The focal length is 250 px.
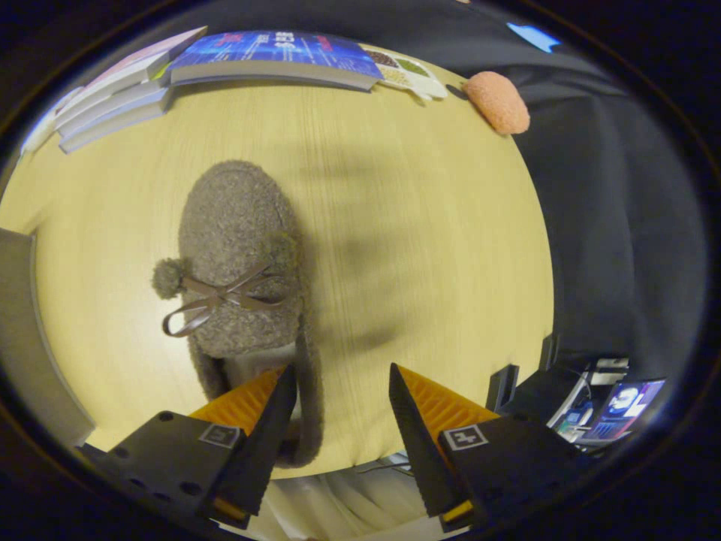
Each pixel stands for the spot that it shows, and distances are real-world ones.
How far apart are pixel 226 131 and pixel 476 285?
1.125 feet

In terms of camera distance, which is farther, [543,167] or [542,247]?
[543,167]

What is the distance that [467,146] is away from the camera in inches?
12.53

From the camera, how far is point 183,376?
146mm

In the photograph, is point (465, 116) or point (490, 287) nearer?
point (490, 287)

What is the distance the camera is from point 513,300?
1.045 ft

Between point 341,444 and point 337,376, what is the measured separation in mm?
102

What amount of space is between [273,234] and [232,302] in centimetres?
5.1

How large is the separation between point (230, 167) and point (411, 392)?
0.184 meters

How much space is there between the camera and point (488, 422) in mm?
65

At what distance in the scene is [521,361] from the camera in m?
0.333

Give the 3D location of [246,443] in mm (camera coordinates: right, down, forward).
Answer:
(-40, 70, 59)

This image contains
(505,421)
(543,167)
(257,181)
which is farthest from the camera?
(543,167)

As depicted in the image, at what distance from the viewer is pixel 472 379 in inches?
10.86

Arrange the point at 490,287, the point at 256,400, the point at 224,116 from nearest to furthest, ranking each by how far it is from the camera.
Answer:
the point at 256,400 → the point at 224,116 → the point at 490,287

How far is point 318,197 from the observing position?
0.209 meters

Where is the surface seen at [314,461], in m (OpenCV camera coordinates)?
(-0.048, 0.235, 0.183)

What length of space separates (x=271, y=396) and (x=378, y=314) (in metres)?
0.137

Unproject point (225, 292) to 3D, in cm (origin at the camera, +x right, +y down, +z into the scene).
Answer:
(-6.4, 1.2, 10.4)

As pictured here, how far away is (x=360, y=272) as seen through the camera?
0.714ft

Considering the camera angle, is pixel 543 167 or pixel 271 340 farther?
pixel 543 167

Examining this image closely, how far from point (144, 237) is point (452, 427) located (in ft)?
0.803

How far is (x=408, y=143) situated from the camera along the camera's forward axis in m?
0.267
